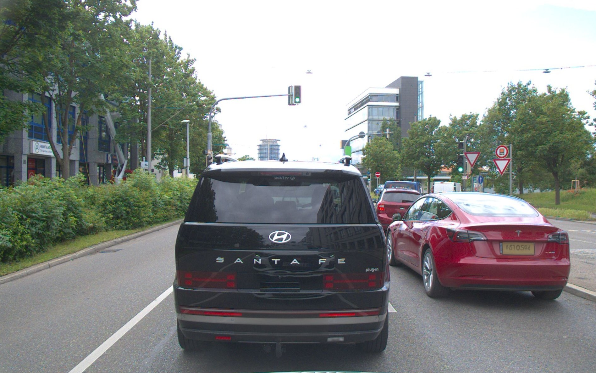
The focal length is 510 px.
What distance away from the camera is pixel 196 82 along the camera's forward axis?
186ft

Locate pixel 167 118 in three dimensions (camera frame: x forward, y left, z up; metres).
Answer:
(47.99, 12.32, 6.13)

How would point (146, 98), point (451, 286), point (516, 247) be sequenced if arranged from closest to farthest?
point (516, 247), point (451, 286), point (146, 98)

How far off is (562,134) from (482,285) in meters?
40.8

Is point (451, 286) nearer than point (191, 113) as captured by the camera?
Yes

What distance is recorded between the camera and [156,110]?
41.4 metres

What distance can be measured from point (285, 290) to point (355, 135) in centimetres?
4339

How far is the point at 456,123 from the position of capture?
191 ft

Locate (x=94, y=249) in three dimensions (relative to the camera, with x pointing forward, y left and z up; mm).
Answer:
(12372, 4942, -1456)

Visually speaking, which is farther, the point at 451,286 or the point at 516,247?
the point at 451,286

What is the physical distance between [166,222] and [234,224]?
16.8 metres

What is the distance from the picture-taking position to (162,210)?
19.2 meters

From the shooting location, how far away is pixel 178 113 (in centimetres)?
4464

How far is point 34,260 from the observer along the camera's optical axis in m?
10.5

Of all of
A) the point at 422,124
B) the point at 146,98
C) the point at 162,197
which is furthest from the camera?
the point at 422,124

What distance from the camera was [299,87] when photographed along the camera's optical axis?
1045 inches

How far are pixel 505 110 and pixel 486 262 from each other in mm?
61674

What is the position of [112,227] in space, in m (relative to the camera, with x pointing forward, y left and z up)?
(15.62, 5.69, -1.19)

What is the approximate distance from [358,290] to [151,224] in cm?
1577

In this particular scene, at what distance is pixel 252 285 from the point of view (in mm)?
3710

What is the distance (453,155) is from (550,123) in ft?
52.0

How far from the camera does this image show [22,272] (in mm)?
9221
